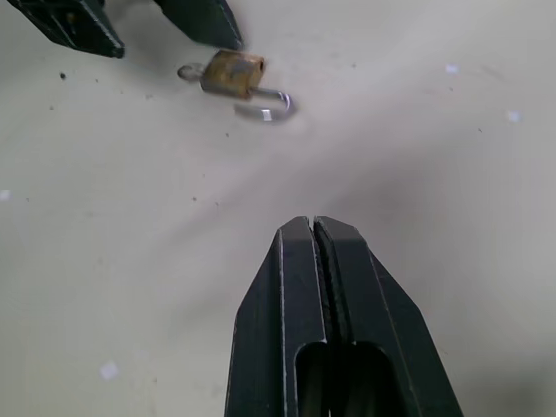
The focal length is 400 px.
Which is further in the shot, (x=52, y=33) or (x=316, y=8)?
(x=316, y=8)

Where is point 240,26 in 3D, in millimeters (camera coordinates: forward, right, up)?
(204, -20, 95)

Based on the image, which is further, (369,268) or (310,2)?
(310,2)

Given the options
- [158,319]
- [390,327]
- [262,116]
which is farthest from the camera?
[262,116]

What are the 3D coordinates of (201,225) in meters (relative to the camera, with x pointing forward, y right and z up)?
(0.158, -0.030, -0.007)

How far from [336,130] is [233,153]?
0.149 ft

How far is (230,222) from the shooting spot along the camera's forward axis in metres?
0.156

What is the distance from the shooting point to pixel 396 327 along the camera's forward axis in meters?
0.063

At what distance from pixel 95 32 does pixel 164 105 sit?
47 mm

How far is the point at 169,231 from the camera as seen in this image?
0.520ft

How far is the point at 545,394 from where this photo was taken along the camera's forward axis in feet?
0.377

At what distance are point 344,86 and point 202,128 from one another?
0.067 m

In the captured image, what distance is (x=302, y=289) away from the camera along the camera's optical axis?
6.8 cm

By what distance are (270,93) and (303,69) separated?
0.80 inches

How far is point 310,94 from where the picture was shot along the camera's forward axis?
0.180 metres

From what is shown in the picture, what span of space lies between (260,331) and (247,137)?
122 millimetres

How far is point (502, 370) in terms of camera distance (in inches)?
4.62

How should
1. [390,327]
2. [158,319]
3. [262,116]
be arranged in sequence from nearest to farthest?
[390,327]
[158,319]
[262,116]

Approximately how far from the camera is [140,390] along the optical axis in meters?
0.132

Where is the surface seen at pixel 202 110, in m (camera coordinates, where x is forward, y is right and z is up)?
(0.184, -0.035, 0.046)

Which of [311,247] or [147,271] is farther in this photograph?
[147,271]

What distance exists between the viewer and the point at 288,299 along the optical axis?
66 millimetres
